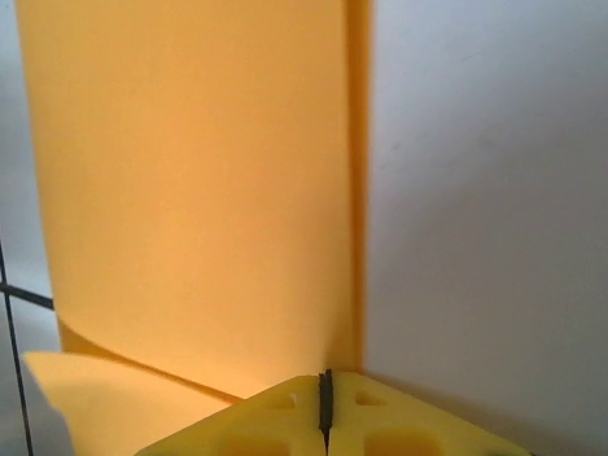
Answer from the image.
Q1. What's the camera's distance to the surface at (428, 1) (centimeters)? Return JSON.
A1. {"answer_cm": 7.2}

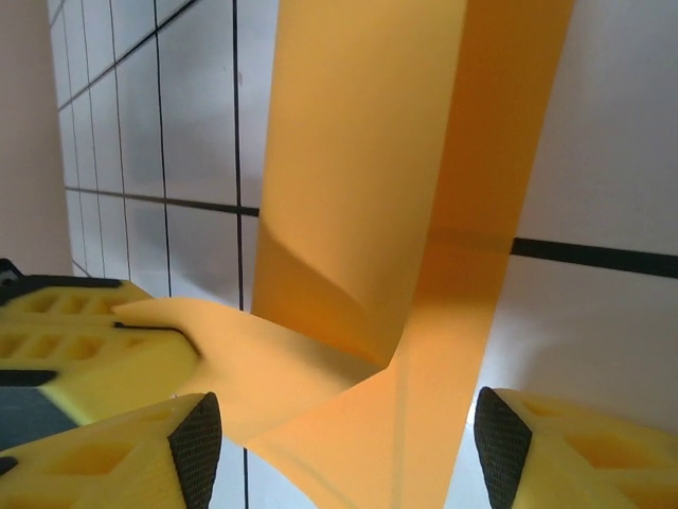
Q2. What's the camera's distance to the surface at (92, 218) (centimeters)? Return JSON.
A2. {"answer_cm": 44.6}

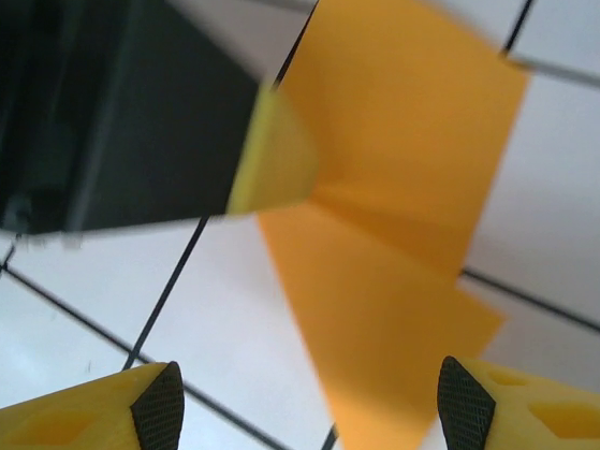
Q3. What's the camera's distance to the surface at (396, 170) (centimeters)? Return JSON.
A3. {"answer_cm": 19.4}

